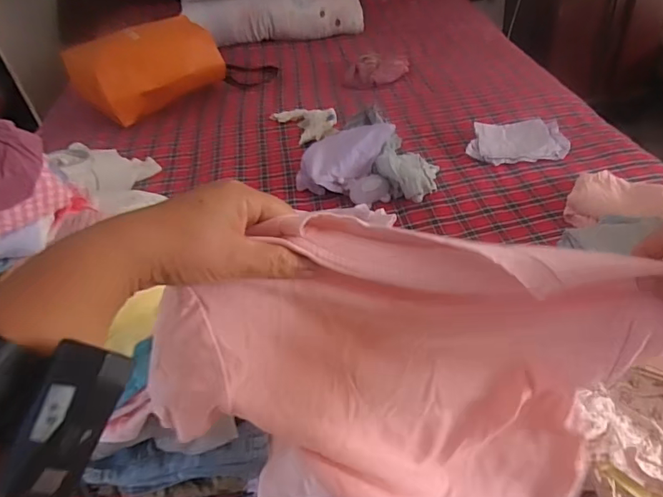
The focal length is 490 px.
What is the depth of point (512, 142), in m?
1.059
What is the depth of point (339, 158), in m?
0.955
